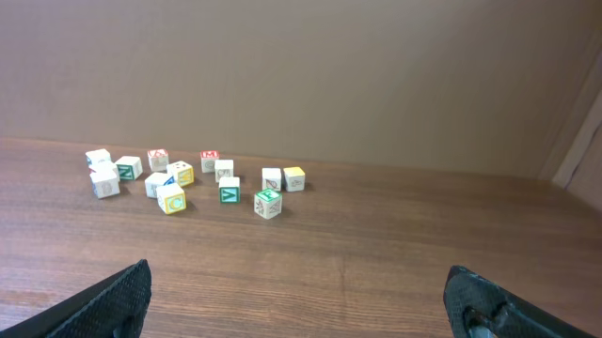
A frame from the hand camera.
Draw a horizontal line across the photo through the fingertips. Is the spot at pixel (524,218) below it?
No.
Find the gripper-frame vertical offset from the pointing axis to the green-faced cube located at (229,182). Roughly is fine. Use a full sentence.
The up/down offset of the green-faced cube located at (229,182) from the tool axis, in the gripper's own frame, is 14 centimetres down.
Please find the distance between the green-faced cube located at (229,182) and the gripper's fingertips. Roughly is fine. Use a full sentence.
The separation between the fingertips and the green-faced cube located at (229,182) measures 39 centimetres.
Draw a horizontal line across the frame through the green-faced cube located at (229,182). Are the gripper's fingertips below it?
Yes.
